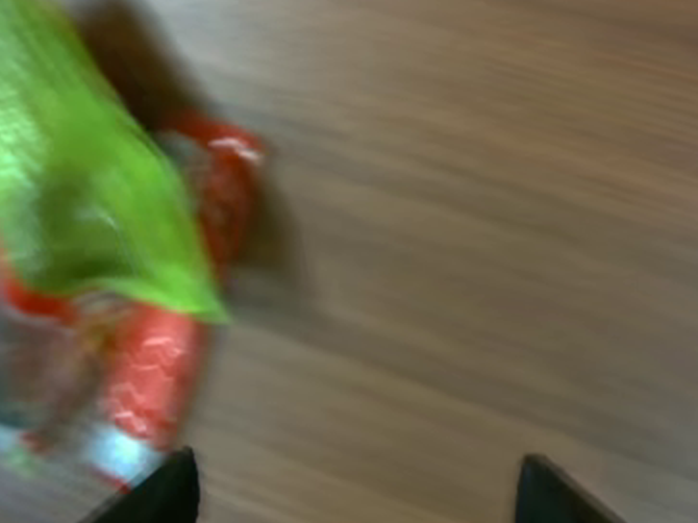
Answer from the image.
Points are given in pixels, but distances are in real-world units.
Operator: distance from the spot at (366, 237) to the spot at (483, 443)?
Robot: around 8.6 cm
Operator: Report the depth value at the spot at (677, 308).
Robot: around 20.3 cm
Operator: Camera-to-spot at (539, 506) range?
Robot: around 7.9 cm
